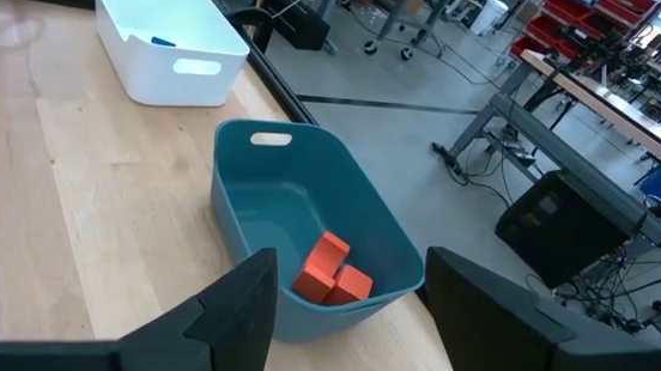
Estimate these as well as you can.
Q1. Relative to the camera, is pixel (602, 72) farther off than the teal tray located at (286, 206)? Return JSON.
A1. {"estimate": true}

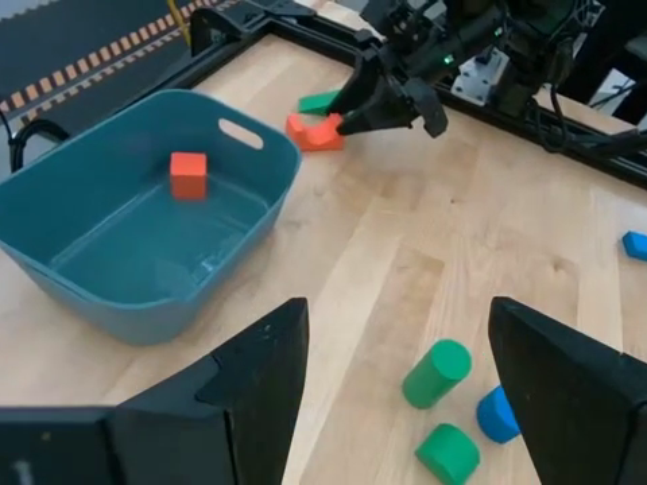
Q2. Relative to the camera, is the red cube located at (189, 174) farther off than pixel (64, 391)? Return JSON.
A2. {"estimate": true}

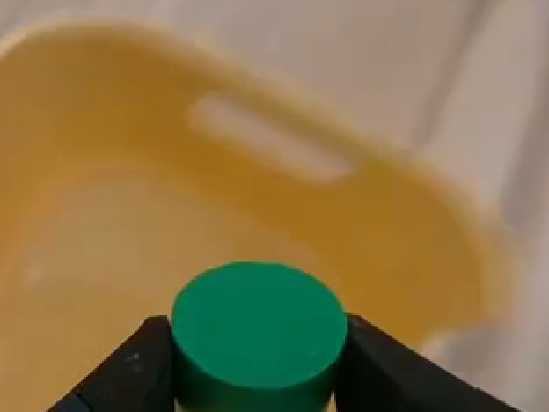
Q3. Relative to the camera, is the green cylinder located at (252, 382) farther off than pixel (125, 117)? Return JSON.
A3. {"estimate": false}

